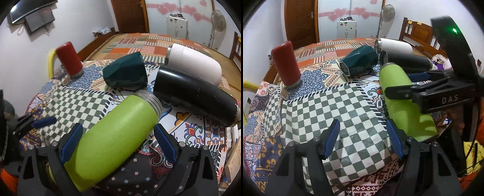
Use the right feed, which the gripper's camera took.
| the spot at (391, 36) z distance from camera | 1.664 m |
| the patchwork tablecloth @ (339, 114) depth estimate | 0.162 m |
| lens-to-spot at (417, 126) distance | 0.089 m |
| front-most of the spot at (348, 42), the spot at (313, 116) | the spot at (313, 116) |
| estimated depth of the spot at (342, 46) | 0.885 m |
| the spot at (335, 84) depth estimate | 0.217 m |
